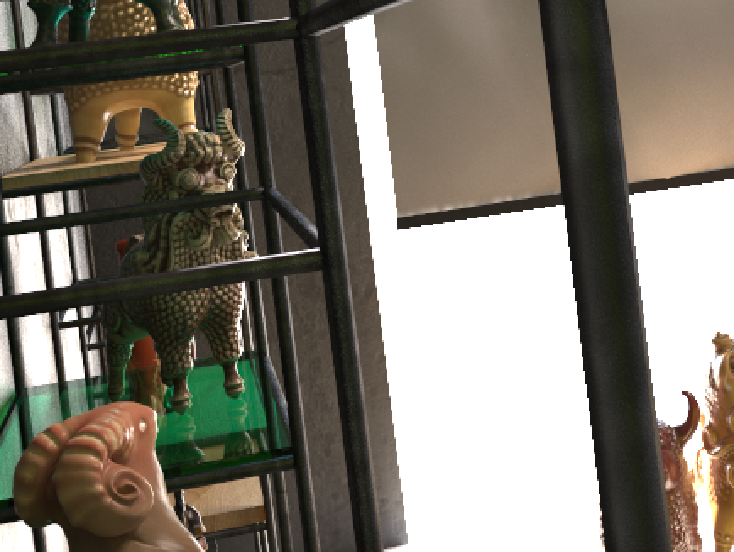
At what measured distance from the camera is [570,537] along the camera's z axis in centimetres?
356

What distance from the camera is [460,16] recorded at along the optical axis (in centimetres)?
355

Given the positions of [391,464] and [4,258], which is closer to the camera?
[4,258]

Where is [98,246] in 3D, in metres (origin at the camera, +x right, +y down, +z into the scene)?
(-0.55, -0.07, 3.23)

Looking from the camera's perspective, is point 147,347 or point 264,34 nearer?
point 264,34

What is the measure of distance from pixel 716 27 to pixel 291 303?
1238 millimetres

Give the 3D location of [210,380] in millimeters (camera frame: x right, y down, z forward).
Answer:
(-159, 104, 1613)

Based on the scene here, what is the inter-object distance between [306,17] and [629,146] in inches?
121

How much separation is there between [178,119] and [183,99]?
26 mm

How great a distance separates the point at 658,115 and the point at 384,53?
0.70 m

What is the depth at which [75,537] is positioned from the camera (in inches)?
40.3

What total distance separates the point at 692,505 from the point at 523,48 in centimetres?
116

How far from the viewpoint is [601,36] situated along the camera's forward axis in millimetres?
247

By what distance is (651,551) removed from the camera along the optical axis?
26 centimetres

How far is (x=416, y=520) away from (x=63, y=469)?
295 centimetres

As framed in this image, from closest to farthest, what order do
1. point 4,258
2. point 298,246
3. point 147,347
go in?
point 4,258 → point 147,347 → point 298,246

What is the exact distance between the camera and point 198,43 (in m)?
0.72

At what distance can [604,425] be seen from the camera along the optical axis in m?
0.26

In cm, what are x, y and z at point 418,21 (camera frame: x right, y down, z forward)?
(12, -61, 355)

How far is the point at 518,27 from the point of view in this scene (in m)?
3.59

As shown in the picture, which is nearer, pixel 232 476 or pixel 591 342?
pixel 591 342

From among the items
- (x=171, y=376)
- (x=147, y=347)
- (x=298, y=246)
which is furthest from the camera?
(x=298, y=246)

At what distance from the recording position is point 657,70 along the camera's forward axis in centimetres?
361
